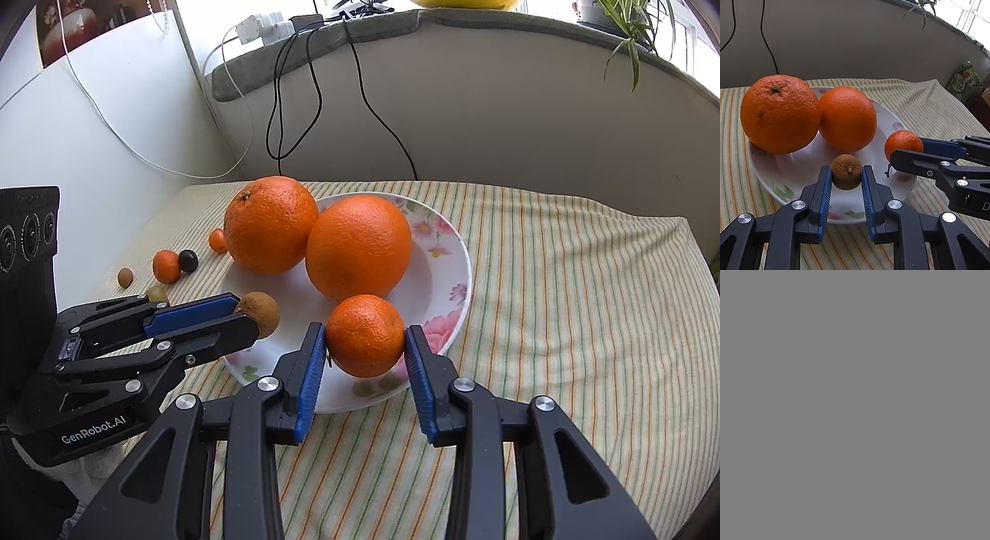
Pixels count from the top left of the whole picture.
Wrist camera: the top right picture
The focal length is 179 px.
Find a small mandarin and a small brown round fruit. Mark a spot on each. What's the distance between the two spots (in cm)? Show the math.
Small mandarin: at (902, 142), depth: about 15.1 cm
Small brown round fruit: at (846, 172), depth: about 11.9 cm
Gap in the image plane: about 5.2 cm
Depth gap = 15.1 - 11.9 = 3.2 cm
Straight-line distance = sqrt(gap in the image plane^2 + depth gap^2) = sqrt(5.2^2 + 3.2^2) = 6.1 cm
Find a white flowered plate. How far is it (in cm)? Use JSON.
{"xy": [792, 188], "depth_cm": 13.9}
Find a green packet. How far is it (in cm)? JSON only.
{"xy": [965, 80], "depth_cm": 67.9}
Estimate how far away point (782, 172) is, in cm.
15.0
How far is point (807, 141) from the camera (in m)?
0.150
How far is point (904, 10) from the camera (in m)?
0.419
